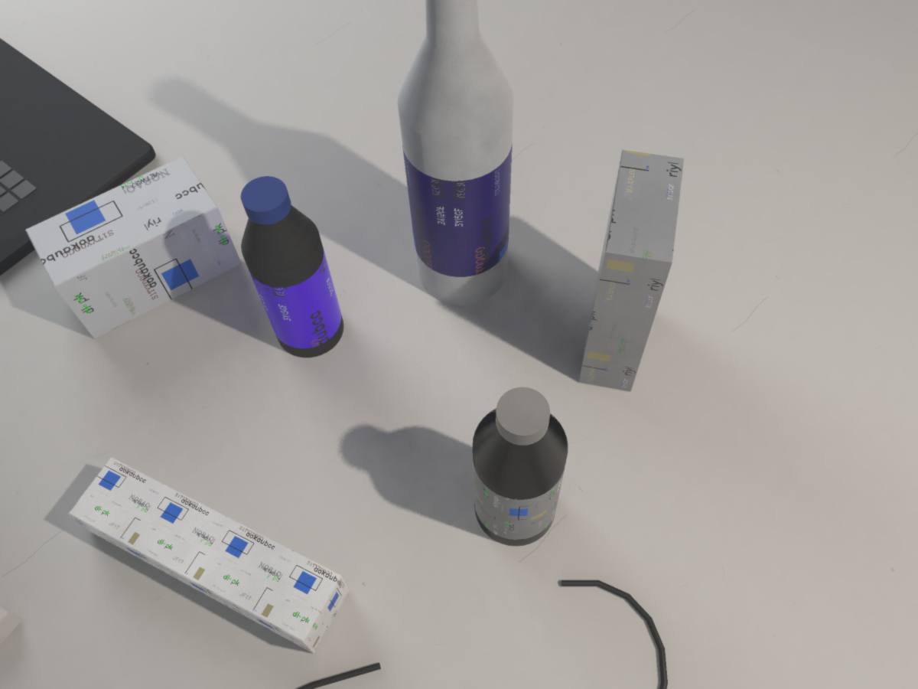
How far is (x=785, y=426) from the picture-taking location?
24.40 inches

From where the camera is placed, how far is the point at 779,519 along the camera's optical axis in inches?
22.97

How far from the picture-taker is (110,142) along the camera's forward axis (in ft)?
2.536

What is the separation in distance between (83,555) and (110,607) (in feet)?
0.148

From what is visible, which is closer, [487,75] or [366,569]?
[487,75]

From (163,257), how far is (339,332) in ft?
0.490

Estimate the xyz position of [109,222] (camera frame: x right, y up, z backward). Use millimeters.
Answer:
(-270, 94, -642)

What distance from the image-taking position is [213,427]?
63.2 cm

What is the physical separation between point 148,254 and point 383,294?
0.186 m

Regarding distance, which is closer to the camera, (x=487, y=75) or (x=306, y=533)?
(x=487, y=75)

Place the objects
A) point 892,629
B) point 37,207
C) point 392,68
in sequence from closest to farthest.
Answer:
point 892,629
point 37,207
point 392,68

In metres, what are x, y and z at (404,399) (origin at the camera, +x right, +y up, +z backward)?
(-0.042, -0.042, -0.640)

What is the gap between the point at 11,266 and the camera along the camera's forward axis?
2.340 feet

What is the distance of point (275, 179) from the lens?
0.541 m

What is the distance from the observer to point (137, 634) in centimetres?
55.6

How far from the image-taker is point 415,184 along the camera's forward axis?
0.579m

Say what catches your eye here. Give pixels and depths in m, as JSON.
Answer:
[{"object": "bottle", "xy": [290, 270], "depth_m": 0.564}]

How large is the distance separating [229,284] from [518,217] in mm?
255
